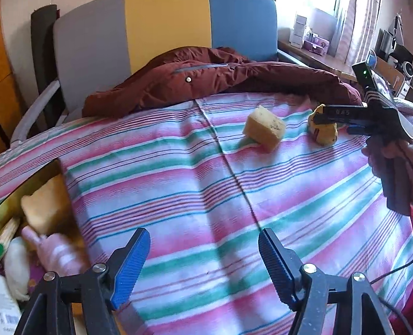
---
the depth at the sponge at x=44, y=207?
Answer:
From where the picture was taken, the sponge at x=44, y=207 is about 0.155 metres away.
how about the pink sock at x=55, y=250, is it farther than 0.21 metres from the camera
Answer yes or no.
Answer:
no
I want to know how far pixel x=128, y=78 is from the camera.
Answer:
Pixel x=128, y=78 is at a depth of 0.460 metres.
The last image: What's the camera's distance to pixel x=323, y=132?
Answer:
The range from the camera to pixel x=323, y=132 is 0.297 metres.
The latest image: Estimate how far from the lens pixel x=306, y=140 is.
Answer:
The camera's distance to pixel x=306, y=140 comes out to 0.313 metres.
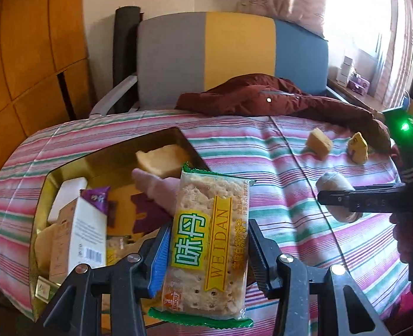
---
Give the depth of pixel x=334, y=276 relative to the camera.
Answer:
Along the camera's viewing axis, pixel x=334, y=276 is 0.058 metres out.
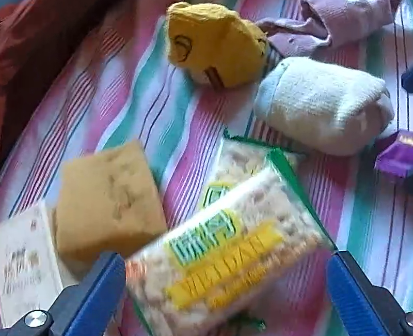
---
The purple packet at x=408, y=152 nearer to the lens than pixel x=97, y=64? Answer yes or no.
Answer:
yes
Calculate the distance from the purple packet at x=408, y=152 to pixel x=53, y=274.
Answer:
From the purple packet at x=408, y=152 to pixel x=53, y=274 it is 0.188 metres.
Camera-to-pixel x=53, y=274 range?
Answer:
Pixel x=53, y=274 is at a depth of 0.146 metres.
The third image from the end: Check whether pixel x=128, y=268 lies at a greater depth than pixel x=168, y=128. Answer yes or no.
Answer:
no
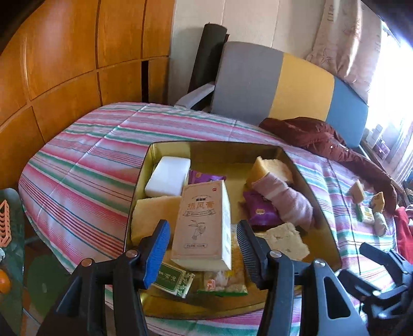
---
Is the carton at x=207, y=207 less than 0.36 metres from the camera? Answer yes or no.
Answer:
yes
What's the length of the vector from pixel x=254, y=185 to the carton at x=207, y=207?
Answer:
The real-world distance between pixel x=254, y=185 and the carton at x=207, y=207 is approximately 0.114 metres.
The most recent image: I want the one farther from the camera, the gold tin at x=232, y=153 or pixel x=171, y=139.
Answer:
In terms of distance to the camera, between the gold tin at x=232, y=153 and pixel x=171, y=139 the larger belongs to pixel x=171, y=139.
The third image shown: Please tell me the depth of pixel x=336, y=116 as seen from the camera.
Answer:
The distance from the camera to pixel x=336, y=116 is 0.155 metres.
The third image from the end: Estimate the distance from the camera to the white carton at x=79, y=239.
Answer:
Measured from the camera, the white carton at x=79, y=239 is 0.143 metres away.
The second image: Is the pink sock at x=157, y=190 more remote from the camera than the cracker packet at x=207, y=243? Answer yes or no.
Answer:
yes
